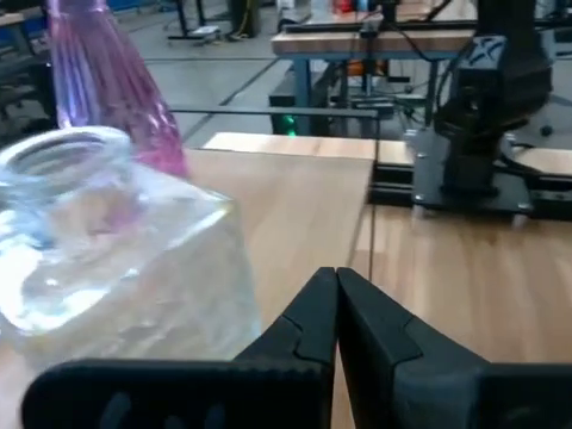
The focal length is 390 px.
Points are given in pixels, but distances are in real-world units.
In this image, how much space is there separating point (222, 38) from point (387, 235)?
18.877 ft

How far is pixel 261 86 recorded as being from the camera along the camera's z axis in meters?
3.691

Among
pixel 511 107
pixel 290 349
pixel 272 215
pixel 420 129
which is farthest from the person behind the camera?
pixel 420 129

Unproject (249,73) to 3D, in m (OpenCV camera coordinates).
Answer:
(-0.379, -1.488, 4.097)

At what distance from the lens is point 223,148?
632 mm

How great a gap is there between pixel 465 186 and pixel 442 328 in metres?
0.185

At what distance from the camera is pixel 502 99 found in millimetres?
346

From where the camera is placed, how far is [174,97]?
3.670 m

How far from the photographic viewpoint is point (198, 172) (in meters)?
0.262

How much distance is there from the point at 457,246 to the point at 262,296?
11.76 inches

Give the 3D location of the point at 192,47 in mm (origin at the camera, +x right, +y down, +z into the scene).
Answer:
(-1250, -2246, 5238)

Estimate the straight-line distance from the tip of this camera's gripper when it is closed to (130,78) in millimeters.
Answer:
185

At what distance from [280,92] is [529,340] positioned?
6.101 feet

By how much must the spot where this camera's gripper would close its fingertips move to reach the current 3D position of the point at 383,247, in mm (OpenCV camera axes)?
(88, 15, 296)

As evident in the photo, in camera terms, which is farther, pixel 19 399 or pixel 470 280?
pixel 470 280

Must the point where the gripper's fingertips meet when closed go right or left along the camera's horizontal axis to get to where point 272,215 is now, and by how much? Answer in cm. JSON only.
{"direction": "left", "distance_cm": 2.3}

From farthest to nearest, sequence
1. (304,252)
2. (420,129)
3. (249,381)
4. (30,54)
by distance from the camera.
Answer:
(30,54)
(420,129)
(304,252)
(249,381)

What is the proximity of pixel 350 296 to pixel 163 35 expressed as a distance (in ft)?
19.963

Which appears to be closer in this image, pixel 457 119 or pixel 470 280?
pixel 470 280

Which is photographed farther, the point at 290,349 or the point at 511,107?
the point at 511,107

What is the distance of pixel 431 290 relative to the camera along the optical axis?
349 mm

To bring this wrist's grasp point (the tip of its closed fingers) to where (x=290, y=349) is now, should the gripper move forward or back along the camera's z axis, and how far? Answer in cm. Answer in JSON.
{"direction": "back", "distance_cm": 4.7}

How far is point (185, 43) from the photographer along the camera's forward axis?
17.411 feet

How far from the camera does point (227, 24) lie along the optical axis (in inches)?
218.38

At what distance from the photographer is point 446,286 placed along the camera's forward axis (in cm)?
35.1

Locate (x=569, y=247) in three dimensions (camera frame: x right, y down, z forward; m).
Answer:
(0.289, 0.033, 0.377)

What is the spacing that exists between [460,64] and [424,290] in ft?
0.731
